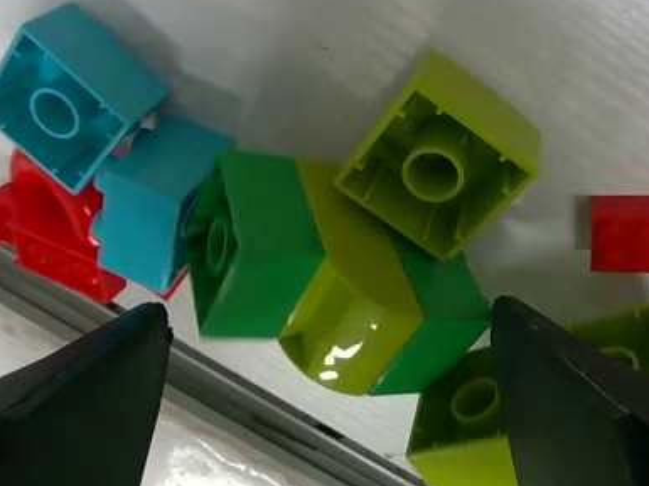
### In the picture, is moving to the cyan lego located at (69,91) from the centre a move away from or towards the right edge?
away from

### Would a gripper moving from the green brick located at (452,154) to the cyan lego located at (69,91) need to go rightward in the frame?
no

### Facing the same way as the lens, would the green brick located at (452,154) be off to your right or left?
right

